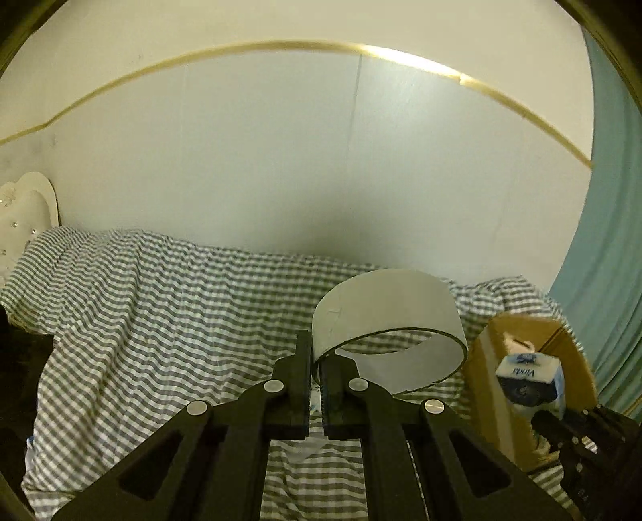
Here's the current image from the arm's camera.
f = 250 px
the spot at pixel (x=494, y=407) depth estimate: 0.25 meters.
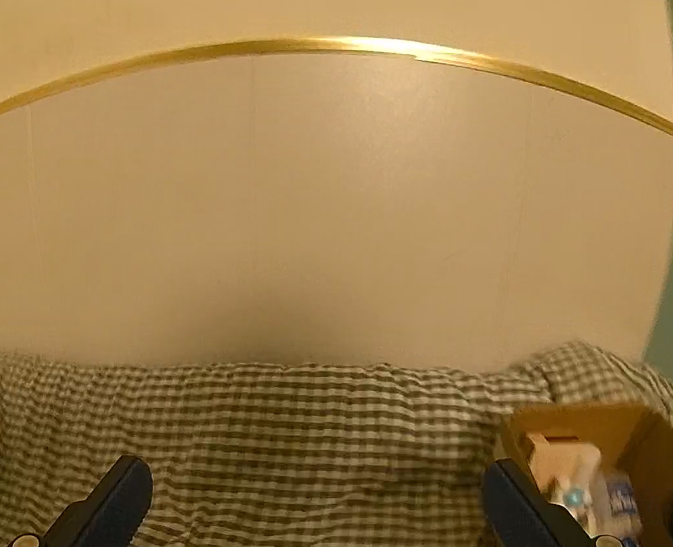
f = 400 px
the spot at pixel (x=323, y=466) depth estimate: 0.44 meters.
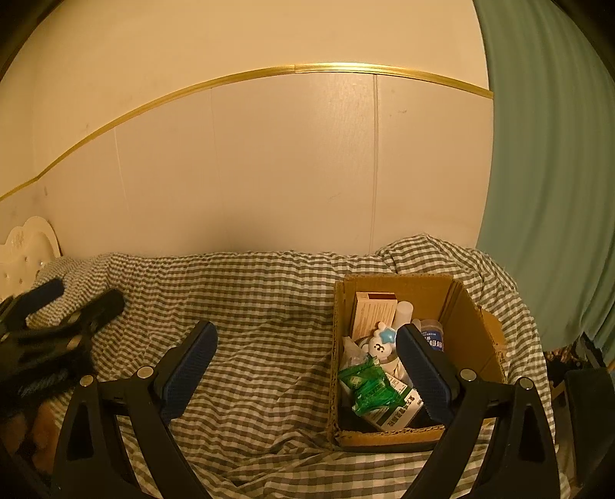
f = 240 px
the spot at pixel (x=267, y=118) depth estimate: 0.47 meters.
